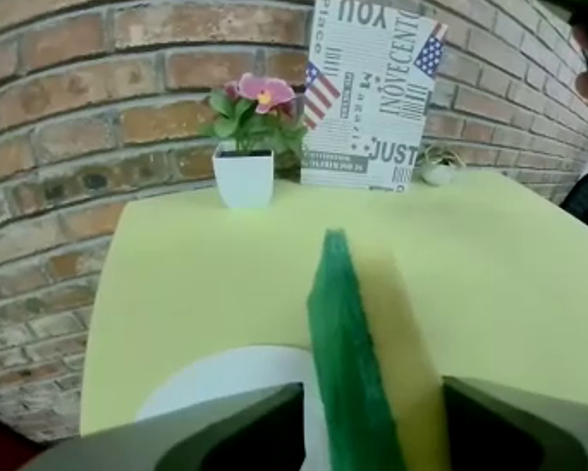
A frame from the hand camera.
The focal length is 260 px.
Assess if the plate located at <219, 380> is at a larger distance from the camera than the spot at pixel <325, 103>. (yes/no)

No.

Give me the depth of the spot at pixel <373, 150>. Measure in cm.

35.8 centimetres.

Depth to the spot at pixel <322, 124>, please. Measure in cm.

34.7 centimetres.

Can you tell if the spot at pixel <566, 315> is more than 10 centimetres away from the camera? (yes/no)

Yes.

